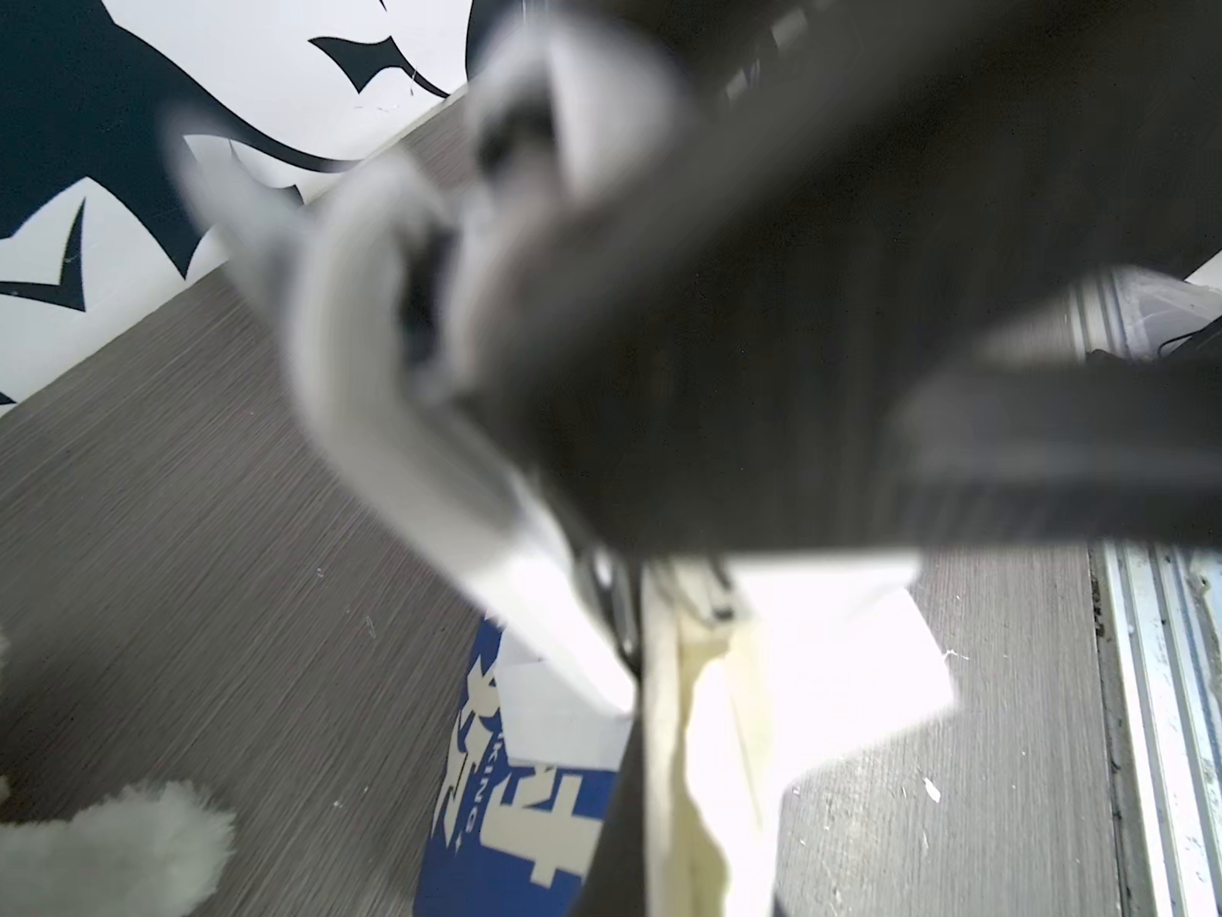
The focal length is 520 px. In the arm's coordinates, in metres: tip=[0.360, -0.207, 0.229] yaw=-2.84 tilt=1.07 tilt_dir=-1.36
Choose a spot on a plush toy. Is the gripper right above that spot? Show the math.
Plush toy: pixel (120, 866)
Spot straight below the gripper: (600, 792)
Offset right in the picture: about -0.181 m
Offset up in the picture: about -0.024 m
Picture right, in the arm's axes = (cos(yaw), sin(yaw)) = (cos(-2.84), sin(-2.84)) = (-0.955, -0.297)
Picture up, in the arm's axes = (-sin(yaw), cos(yaw)) = (0.297, -0.955)
Move = offset right * picture right + offset up * picture up = -0.181 * (-0.955, -0.297) + (-0.024) * (0.297, -0.955) = (0.166, 0.077) m
Goal = tip + move = (0.360, -0.207) + (0.166, 0.077) = (0.526, -0.130) m
Distance to move = sqrt(0.166^2 + 0.077^2) = 0.183 m
Lined up (within 0.02 m)? 0.183 >= 0.02, so no
